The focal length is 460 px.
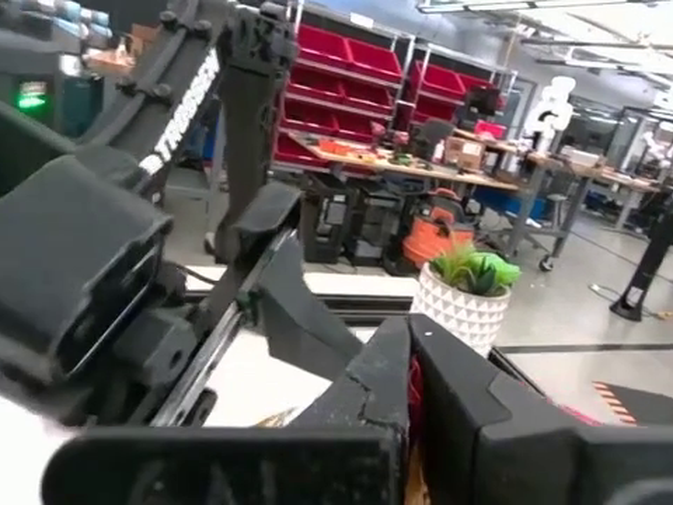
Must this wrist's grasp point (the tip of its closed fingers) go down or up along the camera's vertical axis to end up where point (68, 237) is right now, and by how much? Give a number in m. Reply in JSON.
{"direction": "up", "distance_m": 0.023}

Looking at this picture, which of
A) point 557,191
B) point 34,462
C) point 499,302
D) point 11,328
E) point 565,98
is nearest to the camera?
point 11,328

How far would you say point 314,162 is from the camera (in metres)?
3.569

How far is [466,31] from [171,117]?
5.450m

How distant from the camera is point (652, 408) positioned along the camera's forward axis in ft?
7.297

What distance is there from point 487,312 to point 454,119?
13.747ft

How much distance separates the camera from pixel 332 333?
0.182 m

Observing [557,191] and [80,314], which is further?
[557,191]

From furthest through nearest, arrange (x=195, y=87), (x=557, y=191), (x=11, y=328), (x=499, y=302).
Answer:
(x=557, y=191), (x=499, y=302), (x=195, y=87), (x=11, y=328)

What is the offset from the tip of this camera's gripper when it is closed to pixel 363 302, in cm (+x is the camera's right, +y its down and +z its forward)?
(3.0, 6.3, 63.6)

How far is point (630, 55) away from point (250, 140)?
5.650m

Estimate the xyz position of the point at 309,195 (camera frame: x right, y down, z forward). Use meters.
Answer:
(-0.183, -0.392, 3.160)

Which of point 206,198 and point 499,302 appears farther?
point 206,198

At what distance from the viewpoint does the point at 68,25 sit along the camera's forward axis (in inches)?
85.44

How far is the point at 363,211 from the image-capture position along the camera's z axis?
3.128 metres

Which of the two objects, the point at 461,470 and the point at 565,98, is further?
the point at 565,98

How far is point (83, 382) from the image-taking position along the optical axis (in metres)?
0.144

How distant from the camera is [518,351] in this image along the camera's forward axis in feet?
8.188

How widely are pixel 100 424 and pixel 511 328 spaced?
2866mm

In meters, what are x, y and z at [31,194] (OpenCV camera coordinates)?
(-0.078, -0.015, 0.119)

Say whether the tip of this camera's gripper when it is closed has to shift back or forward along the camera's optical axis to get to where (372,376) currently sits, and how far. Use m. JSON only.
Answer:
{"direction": "back", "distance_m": 0.036}

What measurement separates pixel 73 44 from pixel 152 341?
259.2 centimetres

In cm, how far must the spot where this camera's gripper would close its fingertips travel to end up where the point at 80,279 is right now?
8.0

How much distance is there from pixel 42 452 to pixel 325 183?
278.1 centimetres

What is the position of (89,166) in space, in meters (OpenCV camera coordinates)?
(-0.069, -0.024, 0.131)

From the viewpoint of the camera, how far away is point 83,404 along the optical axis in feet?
0.474

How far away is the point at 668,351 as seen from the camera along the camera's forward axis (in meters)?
2.910
